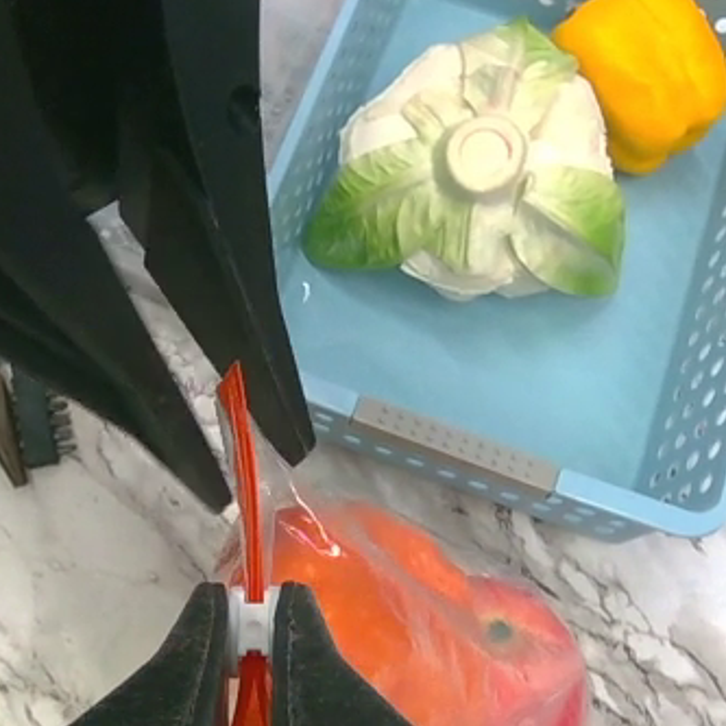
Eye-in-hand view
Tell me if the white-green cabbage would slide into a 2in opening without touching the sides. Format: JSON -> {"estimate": false}
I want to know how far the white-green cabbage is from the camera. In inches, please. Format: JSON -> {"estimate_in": 13.7}
